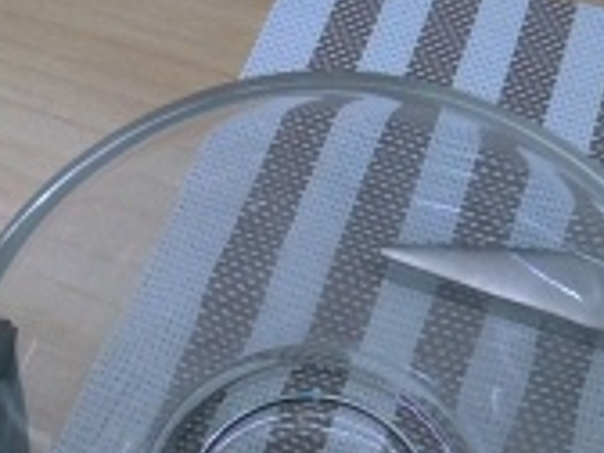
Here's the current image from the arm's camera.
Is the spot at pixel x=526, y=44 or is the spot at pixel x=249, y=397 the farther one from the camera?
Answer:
That's the spot at pixel x=526, y=44.
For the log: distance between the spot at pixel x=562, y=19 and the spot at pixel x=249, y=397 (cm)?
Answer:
Approximately 12.3cm.
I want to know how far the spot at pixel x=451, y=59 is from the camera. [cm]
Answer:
19.6cm, roughly.
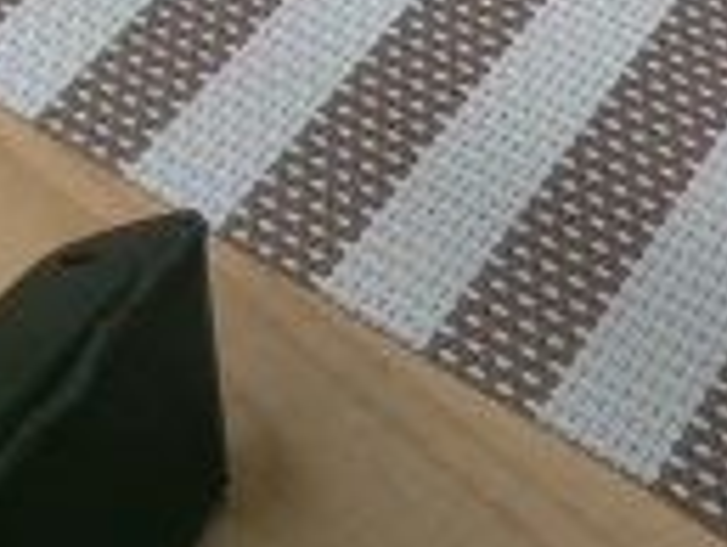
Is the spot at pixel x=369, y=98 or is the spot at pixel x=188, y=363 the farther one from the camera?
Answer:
That's the spot at pixel x=369, y=98.
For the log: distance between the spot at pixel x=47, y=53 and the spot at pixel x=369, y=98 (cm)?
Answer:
Approximately 3.3cm.
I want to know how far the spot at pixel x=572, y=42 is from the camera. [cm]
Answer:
11.9cm, roughly.
